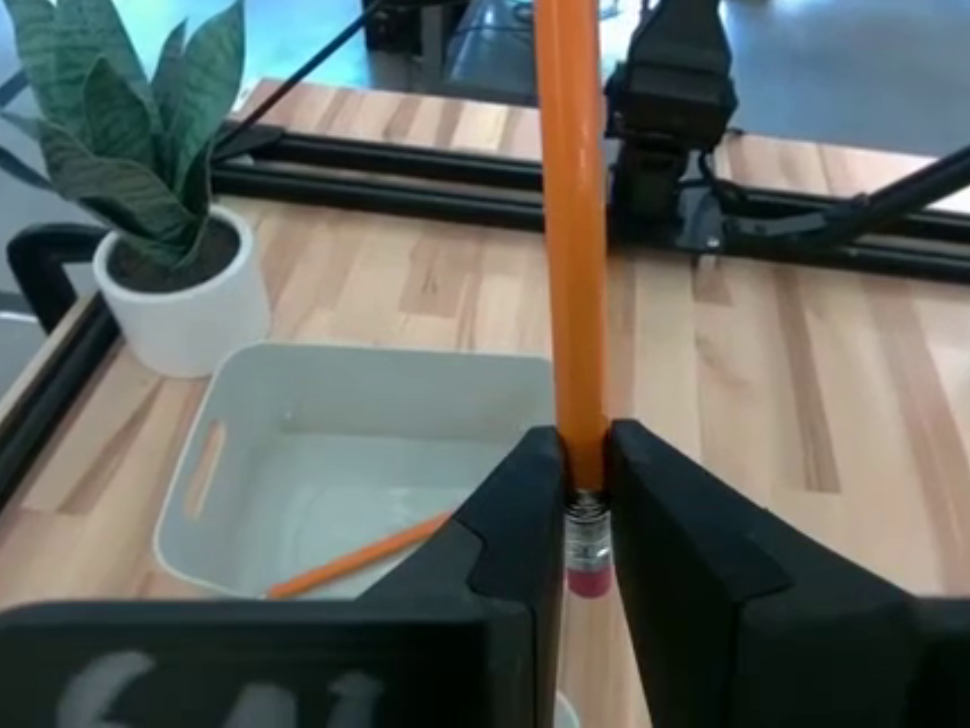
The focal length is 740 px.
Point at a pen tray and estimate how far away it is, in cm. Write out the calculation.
Location: (349, 442)
Opposite edges: (348, 552), (359, 348)
Size in pixels = sqrt((359 - 348)^2 + (552 - 348)^2) = 204 px
Actual size ≈ 11.4 cm
Depth = focal length * actual size / size in pixels = 740 * 11.4 / 204 = 41.4 cm
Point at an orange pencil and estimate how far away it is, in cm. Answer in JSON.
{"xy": [349, 566], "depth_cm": 39.6}
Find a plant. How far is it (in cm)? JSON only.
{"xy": [127, 125], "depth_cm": 37.7}
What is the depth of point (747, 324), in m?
0.548
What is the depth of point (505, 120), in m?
0.702
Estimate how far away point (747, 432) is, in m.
0.482
